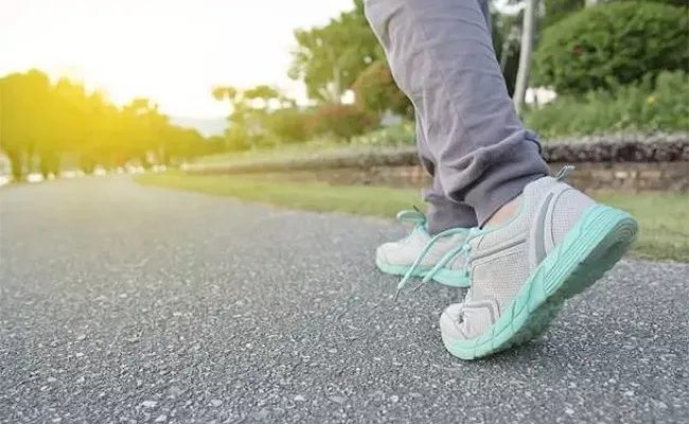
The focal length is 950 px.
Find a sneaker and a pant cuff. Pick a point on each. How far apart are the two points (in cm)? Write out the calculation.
Sneaker: pixel (533, 266), depth ~ 106.9 cm
Pant cuff: pixel (507, 179), depth ~ 114.0 cm
Gap in the image plane ~ 10.2 cm
Depth gap = 114.0 - 106.9 = 7.1 cm
Straight-line distance = sqrt(gap in the image plane**2 + depth gap**2) = sqrt(10.2**2 + 7.1**2) = 12.4 cm
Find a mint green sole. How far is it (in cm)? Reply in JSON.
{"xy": [557, 281], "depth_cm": 102.9}
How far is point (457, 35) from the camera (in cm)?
117.1
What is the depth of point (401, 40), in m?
1.205
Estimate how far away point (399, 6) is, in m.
1.193
